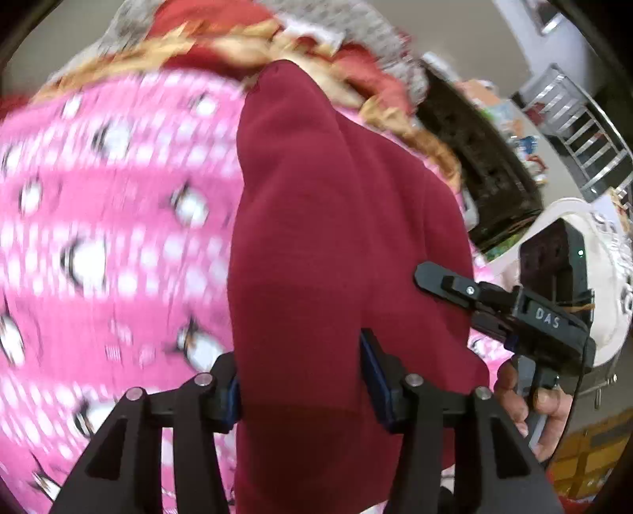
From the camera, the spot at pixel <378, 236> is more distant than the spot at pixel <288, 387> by 5.5 cm.
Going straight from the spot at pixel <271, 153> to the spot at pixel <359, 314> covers 9.4 cm.
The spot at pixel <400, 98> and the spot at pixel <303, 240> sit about 97.2 cm from each other.
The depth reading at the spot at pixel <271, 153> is 12.0 cm.
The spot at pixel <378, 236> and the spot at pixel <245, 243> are 7.7 cm apart.
